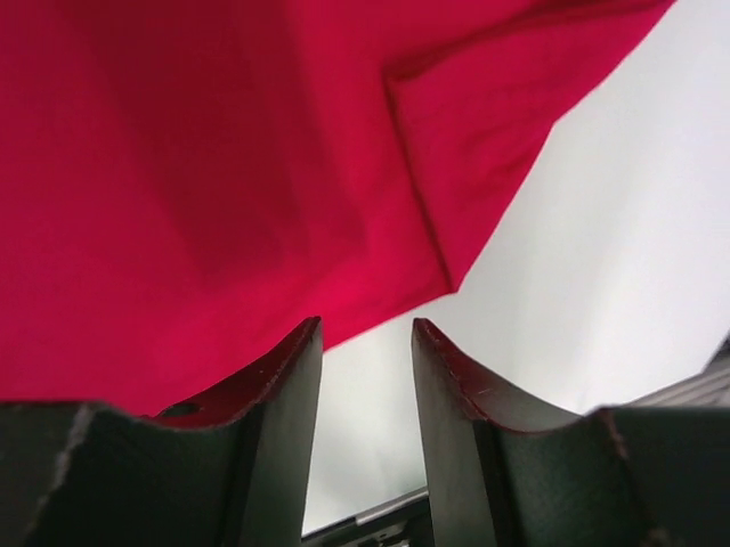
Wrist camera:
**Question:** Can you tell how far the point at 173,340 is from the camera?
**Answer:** 170 millimeters

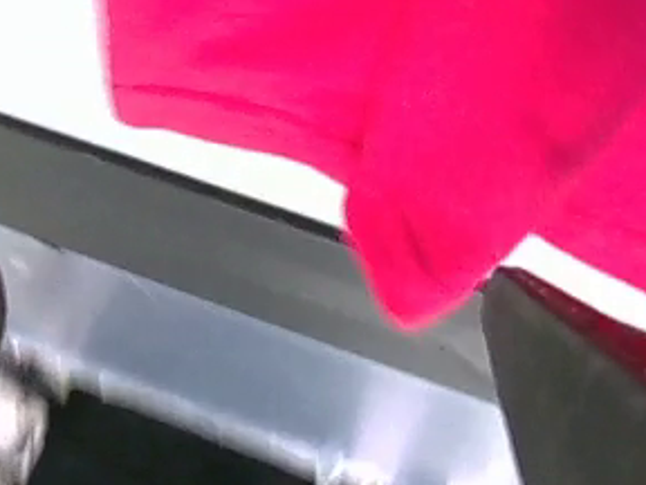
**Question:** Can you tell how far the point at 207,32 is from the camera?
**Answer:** 199 millimeters

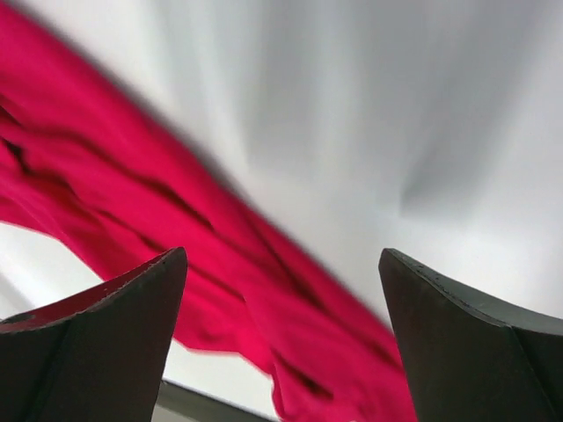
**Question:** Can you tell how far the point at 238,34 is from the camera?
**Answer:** 145 millimeters

